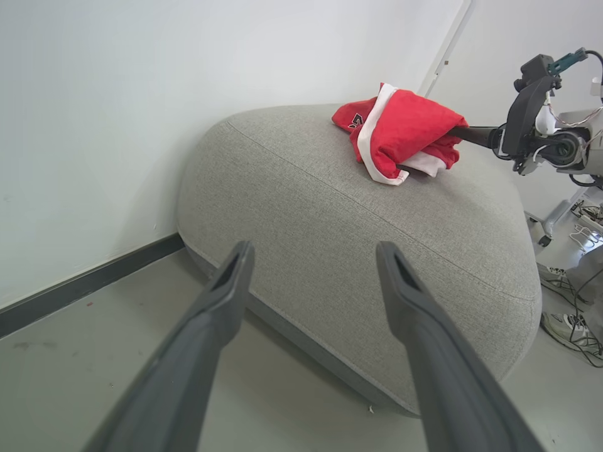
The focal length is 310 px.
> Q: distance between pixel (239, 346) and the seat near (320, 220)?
28.8 centimeters
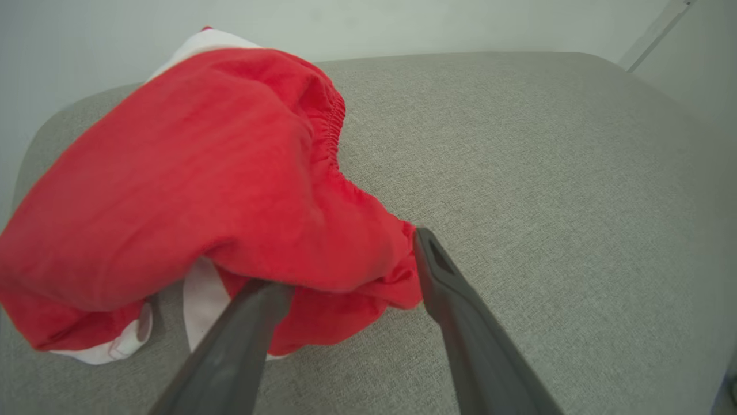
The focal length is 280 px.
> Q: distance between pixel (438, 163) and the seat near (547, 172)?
9.9 centimeters
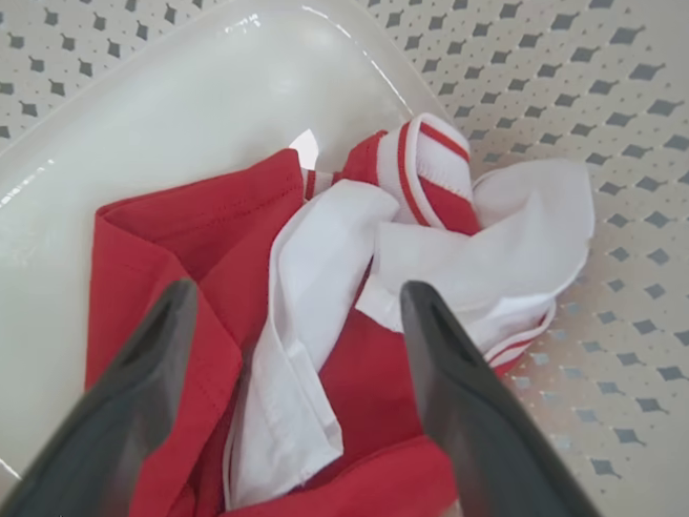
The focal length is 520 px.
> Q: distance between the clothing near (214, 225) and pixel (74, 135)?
6.9 centimeters
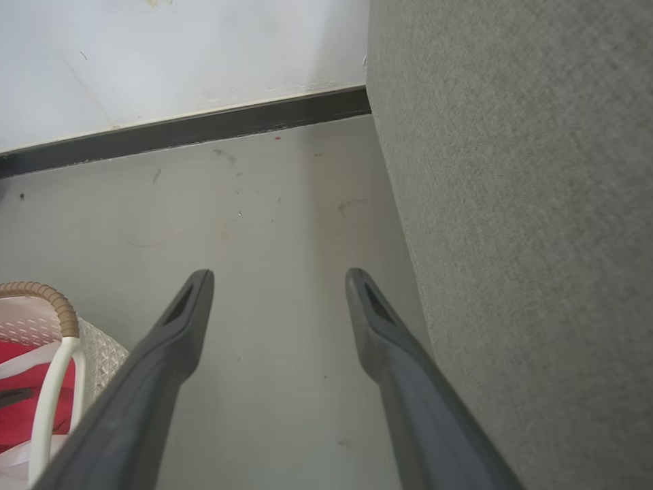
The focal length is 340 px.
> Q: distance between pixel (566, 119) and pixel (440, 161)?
8.7 centimeters
